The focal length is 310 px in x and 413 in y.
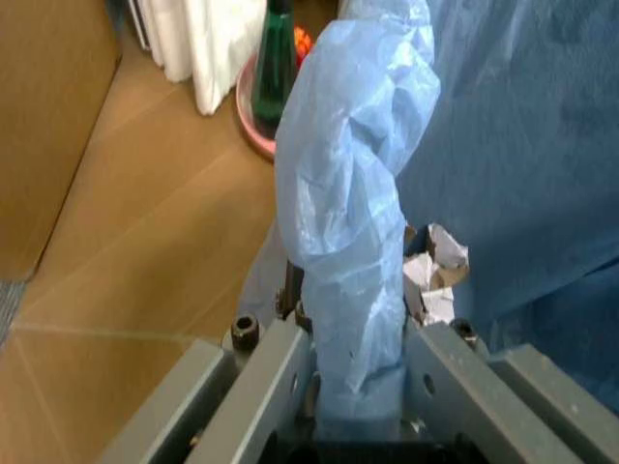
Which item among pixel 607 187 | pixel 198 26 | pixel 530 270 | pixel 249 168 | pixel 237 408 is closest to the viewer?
pixel 237 408

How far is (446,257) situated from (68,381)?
1.403 feet

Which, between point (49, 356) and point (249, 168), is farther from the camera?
point (249, 168)

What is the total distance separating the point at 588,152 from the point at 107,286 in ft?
1.62

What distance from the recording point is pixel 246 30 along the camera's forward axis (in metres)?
0.52

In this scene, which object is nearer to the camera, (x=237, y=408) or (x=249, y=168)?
(x=237, y=408)

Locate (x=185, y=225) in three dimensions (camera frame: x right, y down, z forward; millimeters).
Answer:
(-178, -7, 461)

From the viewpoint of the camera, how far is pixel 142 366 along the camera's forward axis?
387 mm

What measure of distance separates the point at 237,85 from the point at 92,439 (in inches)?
16.75

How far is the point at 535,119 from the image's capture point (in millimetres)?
171

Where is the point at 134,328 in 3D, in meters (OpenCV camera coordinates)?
(-0.221, 0.093, 0.401)

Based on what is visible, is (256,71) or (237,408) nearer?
(237,408)

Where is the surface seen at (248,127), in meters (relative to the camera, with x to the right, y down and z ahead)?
(-0.095, -0.129, 0.512)

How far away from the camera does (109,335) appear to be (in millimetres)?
394

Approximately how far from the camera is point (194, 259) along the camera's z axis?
445 millimetres

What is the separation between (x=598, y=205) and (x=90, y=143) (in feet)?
1.98

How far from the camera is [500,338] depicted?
0.23 m

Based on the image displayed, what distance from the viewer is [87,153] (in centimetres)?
48.4

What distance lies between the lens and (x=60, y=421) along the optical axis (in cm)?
35.4

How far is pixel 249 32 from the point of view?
0.53 metres

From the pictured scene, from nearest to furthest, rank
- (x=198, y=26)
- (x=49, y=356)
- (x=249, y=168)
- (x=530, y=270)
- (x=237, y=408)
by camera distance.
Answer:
1. (x=237, y=408)
2. (x=530, y=270)
3. (x=49, y=356)
4. (x=198, y=26)
5. (x=249, y=168)
